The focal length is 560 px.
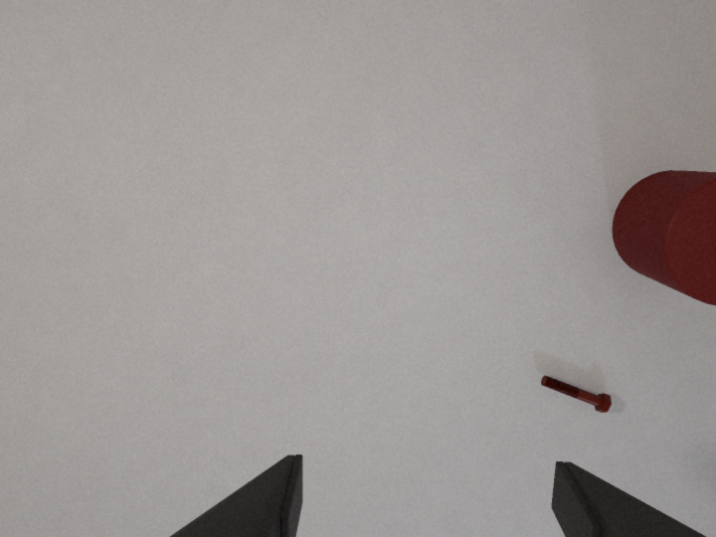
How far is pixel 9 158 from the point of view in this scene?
0.296 metres

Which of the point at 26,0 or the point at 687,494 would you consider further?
the point at 687,494

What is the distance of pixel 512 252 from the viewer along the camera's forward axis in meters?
0.293

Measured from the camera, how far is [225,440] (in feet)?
1.058

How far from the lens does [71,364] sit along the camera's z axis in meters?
0.318

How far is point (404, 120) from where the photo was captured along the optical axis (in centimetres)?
28.3

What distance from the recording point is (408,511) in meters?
0.326

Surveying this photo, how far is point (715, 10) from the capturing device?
0.266 metres

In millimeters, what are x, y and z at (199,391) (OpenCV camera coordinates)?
(-90, 70, 317)

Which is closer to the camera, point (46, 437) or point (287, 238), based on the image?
point (287, 238)

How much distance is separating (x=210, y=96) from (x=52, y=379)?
18.5cm

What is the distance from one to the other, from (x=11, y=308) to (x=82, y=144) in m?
0.102

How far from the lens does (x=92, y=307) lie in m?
0.310

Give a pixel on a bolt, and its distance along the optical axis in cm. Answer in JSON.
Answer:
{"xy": [579, 394], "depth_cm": 29.9}

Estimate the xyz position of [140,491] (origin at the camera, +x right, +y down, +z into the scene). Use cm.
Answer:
(-12.9, 13.3, 33.2)

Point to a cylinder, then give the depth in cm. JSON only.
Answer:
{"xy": [671, 231], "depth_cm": 23.1}

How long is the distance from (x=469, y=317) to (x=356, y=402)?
0.079 m

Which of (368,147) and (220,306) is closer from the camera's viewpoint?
(368,147)

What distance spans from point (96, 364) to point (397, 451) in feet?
0.583
